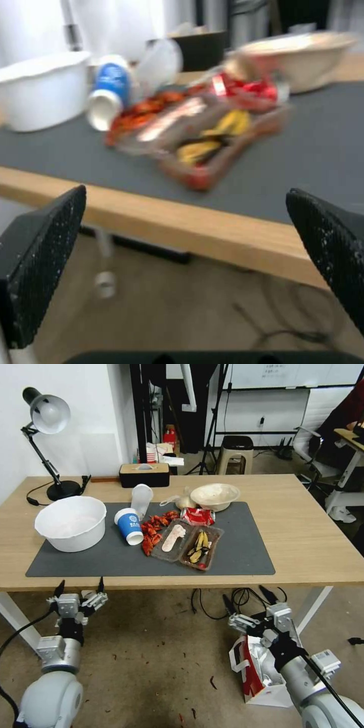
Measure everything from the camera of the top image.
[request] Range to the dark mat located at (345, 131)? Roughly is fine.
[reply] About 34 centimeters.
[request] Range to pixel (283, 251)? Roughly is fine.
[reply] About 20 centimeters.
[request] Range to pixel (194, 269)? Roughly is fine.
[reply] About 119 centimeters.
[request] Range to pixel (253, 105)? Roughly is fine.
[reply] About 39 centimeters.
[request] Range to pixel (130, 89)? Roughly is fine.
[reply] About 48 centimeters.
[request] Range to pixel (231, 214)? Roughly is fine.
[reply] About 24 centimeters.
